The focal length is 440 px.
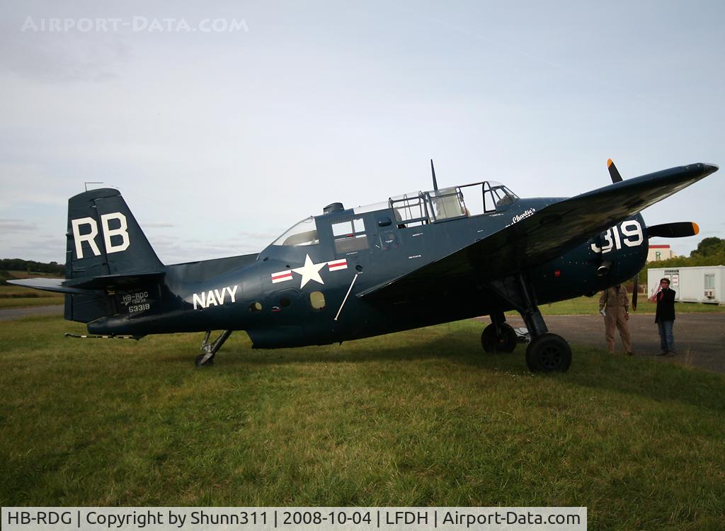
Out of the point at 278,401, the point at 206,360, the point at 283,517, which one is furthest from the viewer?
the point at 206,360

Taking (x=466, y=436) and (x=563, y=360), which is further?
(x=563, y=360)

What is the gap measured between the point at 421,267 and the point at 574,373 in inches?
121

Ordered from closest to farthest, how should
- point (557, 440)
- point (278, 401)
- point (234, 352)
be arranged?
1. point (557, 440)
2. point (278, 401)
3. point (234, 352)

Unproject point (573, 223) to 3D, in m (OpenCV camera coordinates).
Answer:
(2.84, -0.57, 5.92)

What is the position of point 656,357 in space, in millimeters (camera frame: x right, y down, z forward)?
(6139, 1913, 9172)

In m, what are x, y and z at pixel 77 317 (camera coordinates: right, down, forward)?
(-5.36, 0.98, 8.27)

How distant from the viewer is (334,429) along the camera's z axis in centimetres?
453

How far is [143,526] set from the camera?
296cm

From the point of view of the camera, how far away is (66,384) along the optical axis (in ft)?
22.6

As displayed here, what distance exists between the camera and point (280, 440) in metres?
4.29

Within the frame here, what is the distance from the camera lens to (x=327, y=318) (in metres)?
7.79

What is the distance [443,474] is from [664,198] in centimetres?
504

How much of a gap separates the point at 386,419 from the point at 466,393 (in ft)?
4.74

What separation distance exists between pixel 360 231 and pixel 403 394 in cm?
316

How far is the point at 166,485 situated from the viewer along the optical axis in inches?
136

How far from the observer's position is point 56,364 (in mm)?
8828

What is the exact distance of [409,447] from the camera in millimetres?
3969

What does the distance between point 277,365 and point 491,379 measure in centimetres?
385

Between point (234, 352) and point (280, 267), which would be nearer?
point (280, 267)

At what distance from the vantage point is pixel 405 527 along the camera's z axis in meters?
2.84

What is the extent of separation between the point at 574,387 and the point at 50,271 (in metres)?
49.7

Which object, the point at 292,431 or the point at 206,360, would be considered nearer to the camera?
the point at 292,431
